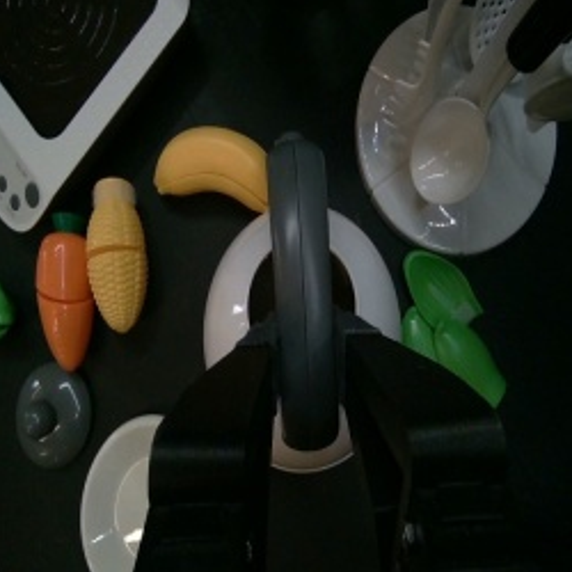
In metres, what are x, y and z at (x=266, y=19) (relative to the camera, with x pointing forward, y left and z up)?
(0.268, 0.015, 0.150)

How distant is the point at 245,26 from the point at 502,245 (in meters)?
0.223

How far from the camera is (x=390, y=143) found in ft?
0.813

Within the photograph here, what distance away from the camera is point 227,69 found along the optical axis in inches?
10.47

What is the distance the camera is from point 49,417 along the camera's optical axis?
24.4 centimetres

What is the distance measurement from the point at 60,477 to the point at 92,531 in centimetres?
3.9

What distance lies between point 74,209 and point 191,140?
99mm

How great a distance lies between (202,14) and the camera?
0.270m

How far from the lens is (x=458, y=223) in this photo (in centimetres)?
24.5

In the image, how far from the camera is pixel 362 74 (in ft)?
0.855

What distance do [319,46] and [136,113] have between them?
140 millimetres

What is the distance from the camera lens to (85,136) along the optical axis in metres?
0.237

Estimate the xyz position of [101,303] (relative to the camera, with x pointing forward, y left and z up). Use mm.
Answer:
(233, 120, -8)

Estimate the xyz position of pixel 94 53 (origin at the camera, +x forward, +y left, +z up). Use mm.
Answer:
(241, 129, 118)

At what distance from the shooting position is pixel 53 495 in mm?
256

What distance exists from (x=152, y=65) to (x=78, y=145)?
63 millimetres

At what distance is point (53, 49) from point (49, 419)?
190 millimetres

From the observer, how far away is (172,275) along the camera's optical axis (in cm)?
25.6
